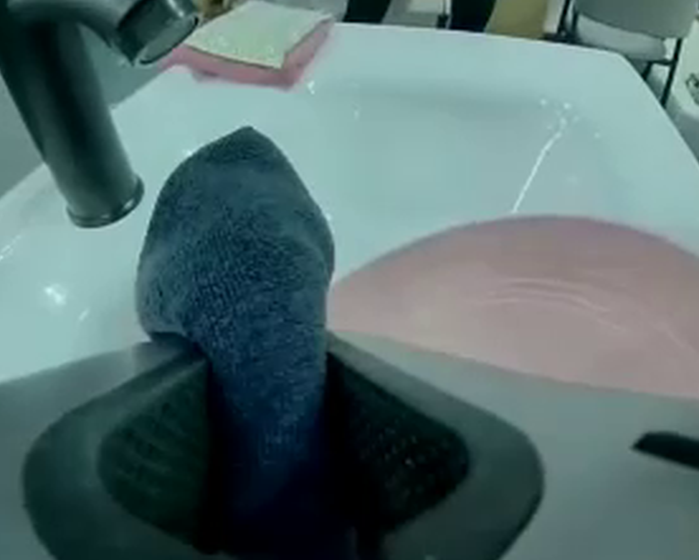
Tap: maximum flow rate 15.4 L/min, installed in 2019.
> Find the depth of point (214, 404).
approximately 9 cm
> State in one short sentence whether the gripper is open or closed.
The gripper is closed around a dark blue-grey cloth.
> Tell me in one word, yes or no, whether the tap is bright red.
No
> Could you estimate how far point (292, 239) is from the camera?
approximately 10 cm
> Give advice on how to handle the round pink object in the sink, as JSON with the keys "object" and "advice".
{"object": "round pink object", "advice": "Grip it firmly by the rim, as it may be wet and slippery, and avoid knocking it against the sink."}
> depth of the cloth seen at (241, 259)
approximately 9 cm
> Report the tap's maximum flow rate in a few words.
15.4 L/min
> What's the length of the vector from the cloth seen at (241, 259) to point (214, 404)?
approximately 3 cm
